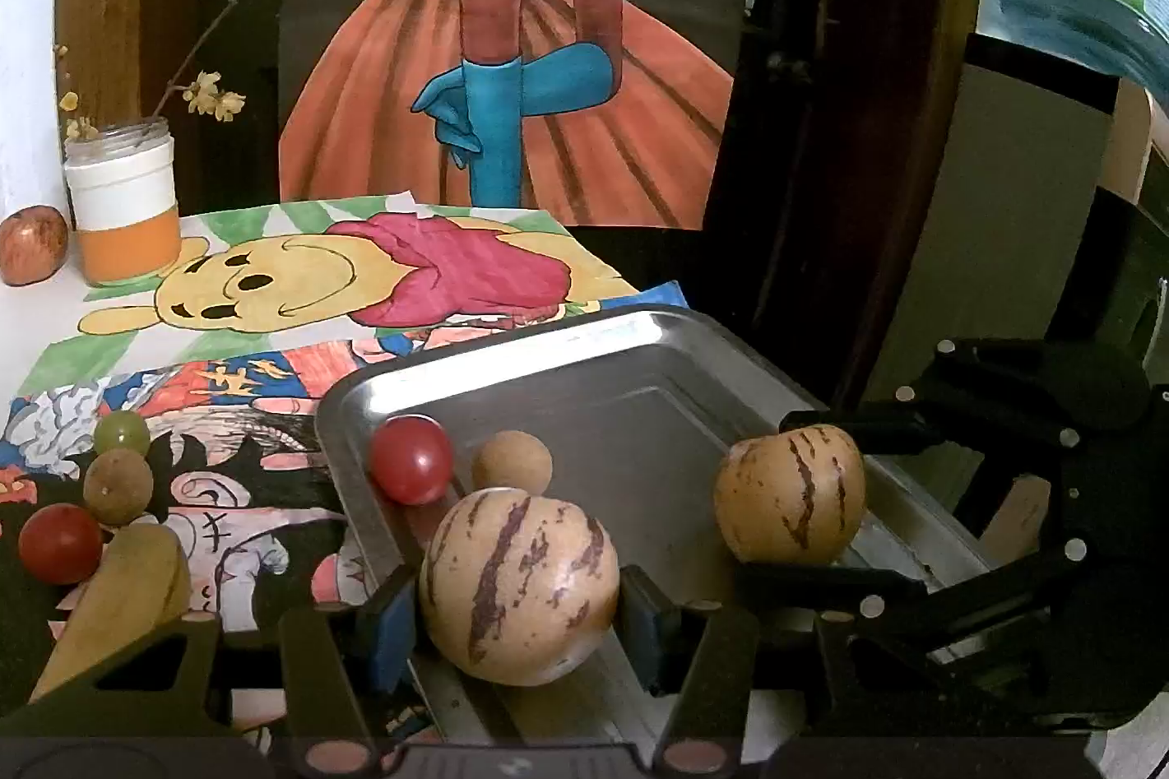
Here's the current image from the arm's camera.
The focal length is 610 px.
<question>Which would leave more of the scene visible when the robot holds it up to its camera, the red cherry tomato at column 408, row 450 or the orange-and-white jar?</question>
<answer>the red cherry tomato</answer>
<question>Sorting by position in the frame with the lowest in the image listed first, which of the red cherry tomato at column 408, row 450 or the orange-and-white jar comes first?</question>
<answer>the red cherry tomato</answer>
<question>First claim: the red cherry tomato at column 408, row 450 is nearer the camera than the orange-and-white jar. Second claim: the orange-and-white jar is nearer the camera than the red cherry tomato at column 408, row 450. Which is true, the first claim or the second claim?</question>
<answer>the first claim</answer>
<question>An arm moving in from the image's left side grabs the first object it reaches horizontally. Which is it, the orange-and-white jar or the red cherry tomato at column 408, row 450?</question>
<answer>the orange-and-white jar</answer>
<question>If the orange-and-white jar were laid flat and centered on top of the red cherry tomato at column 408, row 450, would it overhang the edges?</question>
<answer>yes</answer>
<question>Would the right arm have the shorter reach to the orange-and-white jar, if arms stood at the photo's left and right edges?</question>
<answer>no</answer>
